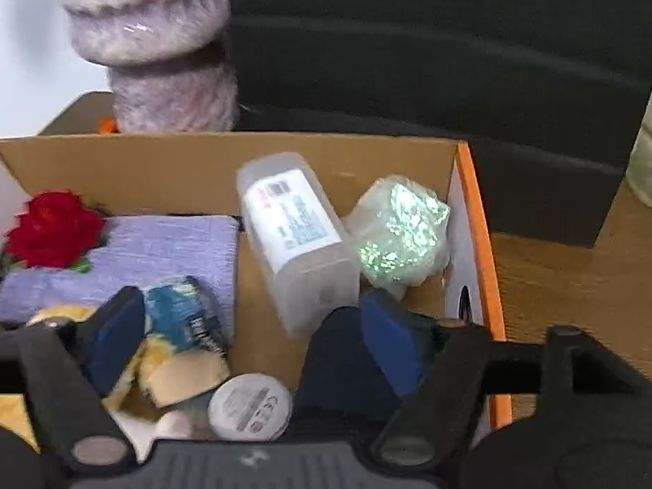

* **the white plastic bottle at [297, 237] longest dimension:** 9.2 cm
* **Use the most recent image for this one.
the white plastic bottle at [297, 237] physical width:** 4.3 cm
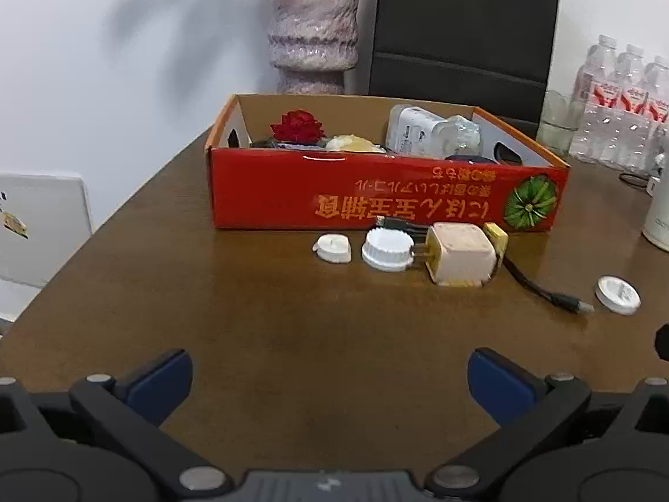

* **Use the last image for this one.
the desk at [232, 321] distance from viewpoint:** 26.5 cm
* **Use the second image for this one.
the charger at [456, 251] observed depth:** 29.7 cm
